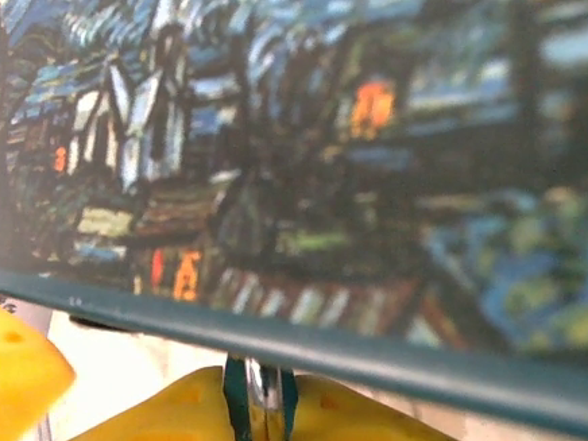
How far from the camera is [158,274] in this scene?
0.221 feet

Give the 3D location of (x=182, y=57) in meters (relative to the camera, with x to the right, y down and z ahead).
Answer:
(-0.015, -0.022, 0.069)

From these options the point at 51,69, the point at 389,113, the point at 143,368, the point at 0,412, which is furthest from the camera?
the point at 143,368

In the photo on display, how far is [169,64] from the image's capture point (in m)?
0.07

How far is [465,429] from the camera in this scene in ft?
0.40

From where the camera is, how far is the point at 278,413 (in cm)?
7.6

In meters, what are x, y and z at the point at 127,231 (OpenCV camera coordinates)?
(-0.023, 0.001, 0.072)

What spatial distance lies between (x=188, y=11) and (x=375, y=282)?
0.04 m

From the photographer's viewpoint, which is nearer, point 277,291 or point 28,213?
point 277,291

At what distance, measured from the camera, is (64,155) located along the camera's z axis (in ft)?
0.28

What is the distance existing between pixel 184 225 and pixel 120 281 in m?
0.01

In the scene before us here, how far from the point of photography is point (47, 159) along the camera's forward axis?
3.54 inches

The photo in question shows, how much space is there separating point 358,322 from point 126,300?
0.117ft

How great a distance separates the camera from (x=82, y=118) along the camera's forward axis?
3.31 inches

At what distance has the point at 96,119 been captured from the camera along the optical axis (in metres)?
0.08

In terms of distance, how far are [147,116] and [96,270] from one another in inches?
0.92

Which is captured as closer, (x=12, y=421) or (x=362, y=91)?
(x=362, y=91)

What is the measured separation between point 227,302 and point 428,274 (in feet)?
0.08

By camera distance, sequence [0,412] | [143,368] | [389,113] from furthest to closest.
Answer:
[143,368] → [0,412] → [389,113]

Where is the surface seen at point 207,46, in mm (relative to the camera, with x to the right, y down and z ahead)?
(-11, -22, 66)

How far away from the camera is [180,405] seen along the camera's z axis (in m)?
0.08

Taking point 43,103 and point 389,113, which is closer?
point 389,113
